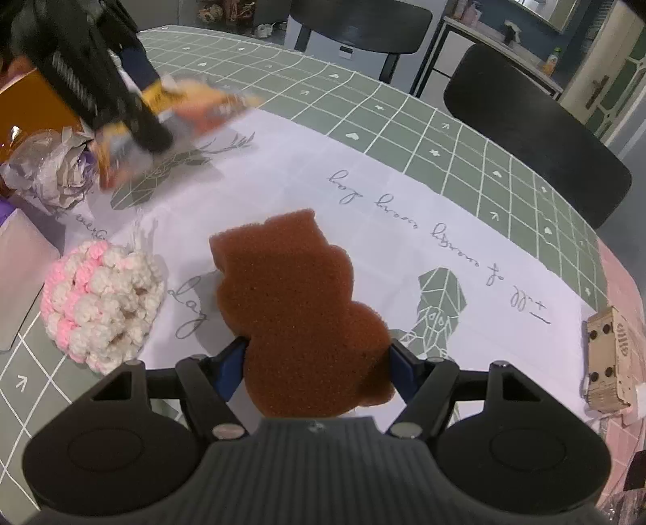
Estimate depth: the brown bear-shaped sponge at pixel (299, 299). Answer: The range from the camera to the brown bear-shaped sponge at pixel (299, 299) is 13 centimeters.
